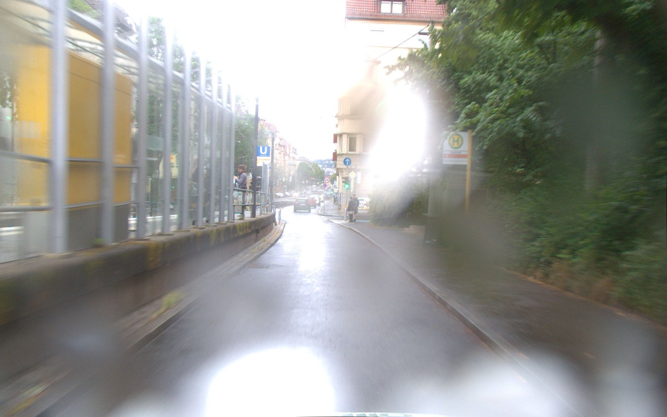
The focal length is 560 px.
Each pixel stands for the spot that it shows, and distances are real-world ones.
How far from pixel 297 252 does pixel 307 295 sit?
26.5 feet

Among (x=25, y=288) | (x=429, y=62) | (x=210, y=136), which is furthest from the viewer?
(x=210, y=136)

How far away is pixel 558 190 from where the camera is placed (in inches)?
524

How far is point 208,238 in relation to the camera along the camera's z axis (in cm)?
1097

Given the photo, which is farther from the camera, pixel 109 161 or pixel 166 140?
pixel 166 140

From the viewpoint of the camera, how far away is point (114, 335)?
229 inches

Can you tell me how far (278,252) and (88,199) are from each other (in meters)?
11.0

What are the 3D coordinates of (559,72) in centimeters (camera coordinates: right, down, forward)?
(643, -369, 1636)

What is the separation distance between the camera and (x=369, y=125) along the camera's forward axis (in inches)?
2018

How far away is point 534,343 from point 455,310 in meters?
2.21

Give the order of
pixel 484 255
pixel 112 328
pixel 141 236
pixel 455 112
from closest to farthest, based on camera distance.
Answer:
pixel 112 328, pixel 141 236, pixel 484 255, pixel 455 112

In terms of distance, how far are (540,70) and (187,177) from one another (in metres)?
10.4

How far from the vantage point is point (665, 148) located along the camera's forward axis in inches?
331

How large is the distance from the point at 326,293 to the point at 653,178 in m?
5.27

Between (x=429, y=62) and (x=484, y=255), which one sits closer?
(x=429, y=62)

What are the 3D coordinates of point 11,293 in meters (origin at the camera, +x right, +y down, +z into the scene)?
(-2.42, 0.62, 4.15)

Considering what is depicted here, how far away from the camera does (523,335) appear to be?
6.08m

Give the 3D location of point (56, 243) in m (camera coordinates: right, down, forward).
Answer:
(-2.70, 0.35, 5.35)

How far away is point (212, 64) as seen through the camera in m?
12.3

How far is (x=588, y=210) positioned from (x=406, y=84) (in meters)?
9.50

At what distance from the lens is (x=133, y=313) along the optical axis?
6900mm

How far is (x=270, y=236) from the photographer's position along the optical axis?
74.4 ft

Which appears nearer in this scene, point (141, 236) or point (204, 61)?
point (141, 236)
